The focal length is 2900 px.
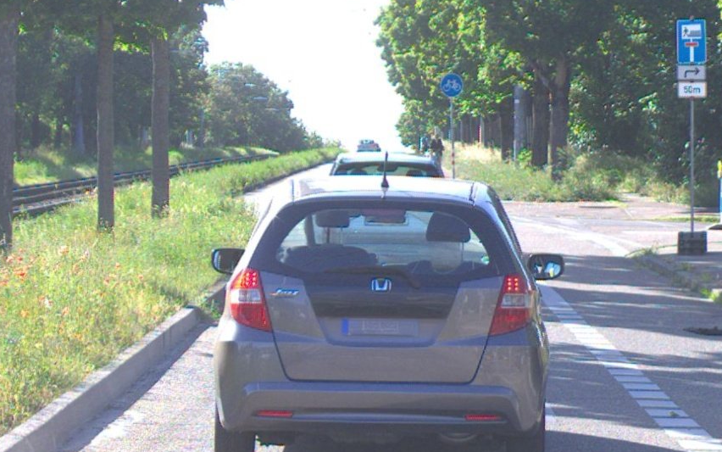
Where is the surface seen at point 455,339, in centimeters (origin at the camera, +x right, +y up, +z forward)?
(44, -53, 1357)

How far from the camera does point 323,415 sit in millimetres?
13572

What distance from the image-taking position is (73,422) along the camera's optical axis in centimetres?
1583

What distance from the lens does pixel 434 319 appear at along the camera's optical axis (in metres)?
13.6

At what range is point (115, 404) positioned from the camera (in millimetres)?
17809

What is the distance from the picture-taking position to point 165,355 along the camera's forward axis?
21081 millimetres

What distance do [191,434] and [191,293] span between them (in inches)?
410

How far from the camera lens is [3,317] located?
1812 cm

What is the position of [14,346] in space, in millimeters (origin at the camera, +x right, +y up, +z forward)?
(-2007, -691, 16847)

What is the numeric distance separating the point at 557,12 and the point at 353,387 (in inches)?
2349

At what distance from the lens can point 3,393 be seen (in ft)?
50.2

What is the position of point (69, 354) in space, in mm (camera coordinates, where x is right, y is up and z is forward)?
(-1841, -811, 18376)

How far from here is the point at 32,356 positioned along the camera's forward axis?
16638 millimetres

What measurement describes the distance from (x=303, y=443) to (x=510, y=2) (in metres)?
57.7

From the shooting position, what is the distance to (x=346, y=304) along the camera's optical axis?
44.6 ft
